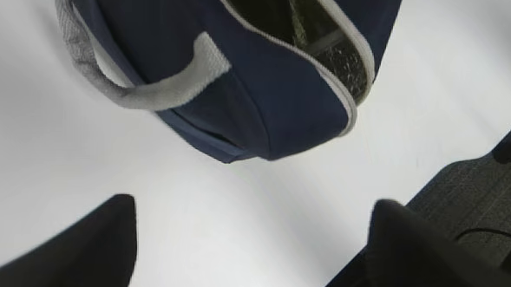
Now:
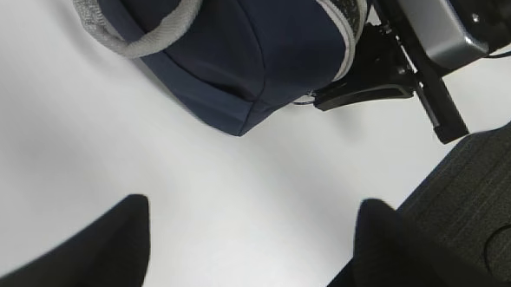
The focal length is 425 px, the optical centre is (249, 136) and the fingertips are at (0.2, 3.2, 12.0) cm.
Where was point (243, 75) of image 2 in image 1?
[245, 142]
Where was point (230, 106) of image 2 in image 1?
[223, 146]
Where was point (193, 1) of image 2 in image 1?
[200, 83]
